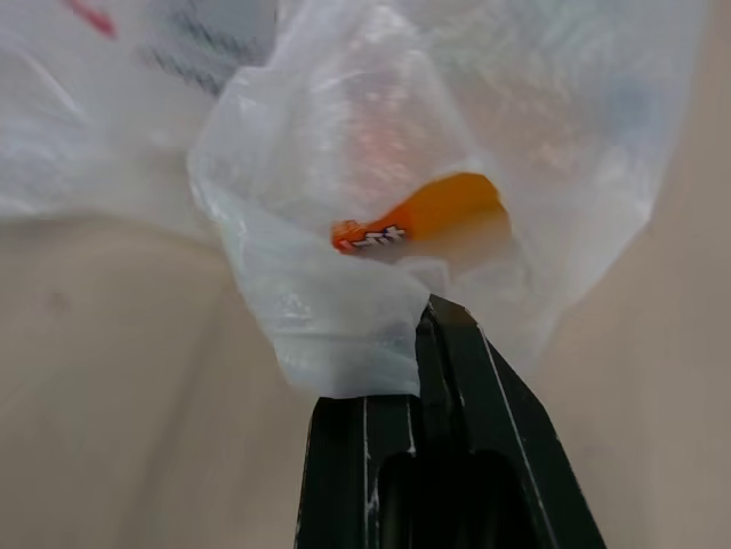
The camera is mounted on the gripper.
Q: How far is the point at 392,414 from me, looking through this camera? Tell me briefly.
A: The depth is 2.4 inches.
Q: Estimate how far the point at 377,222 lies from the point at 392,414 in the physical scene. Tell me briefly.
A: They're about 4.2 inches apart.
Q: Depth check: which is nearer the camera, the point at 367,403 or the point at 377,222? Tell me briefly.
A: Should be the point at 367,403.
